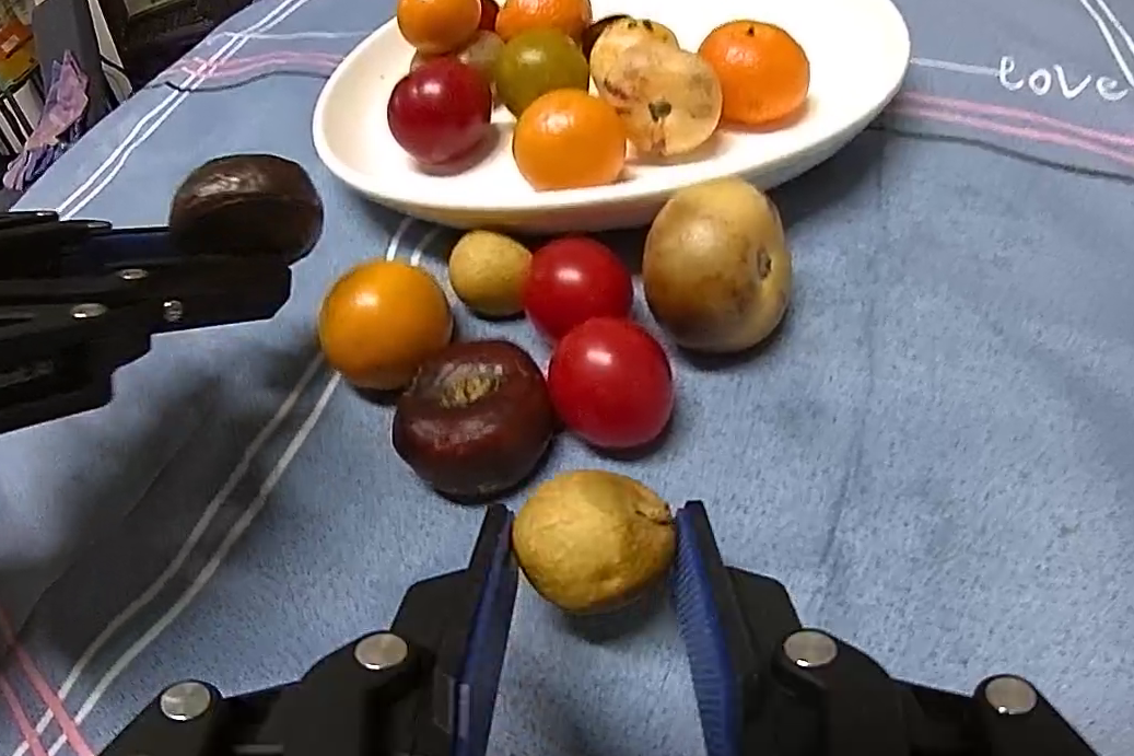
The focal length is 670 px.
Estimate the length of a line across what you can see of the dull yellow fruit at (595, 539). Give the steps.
Actual size ≈ 2.5 cm
Opposite edges: (585, 469), (605, 610)
Apparent size = √((605 − 585)² + (610 − 469)²) = 142 px
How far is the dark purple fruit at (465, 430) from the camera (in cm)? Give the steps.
Actual size ≈ 4.0 cm
Opposite edges: (416, 476), (537, 365)
Apparent size = √((537 − 416)² + (476 − 365)²) = 164 px
Depth = focal length × actual size / apparent size = 670 × 4.0 / 164 = 16.3 cm
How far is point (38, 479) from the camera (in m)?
0.191
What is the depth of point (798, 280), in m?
0.195
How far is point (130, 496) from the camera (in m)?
0.180
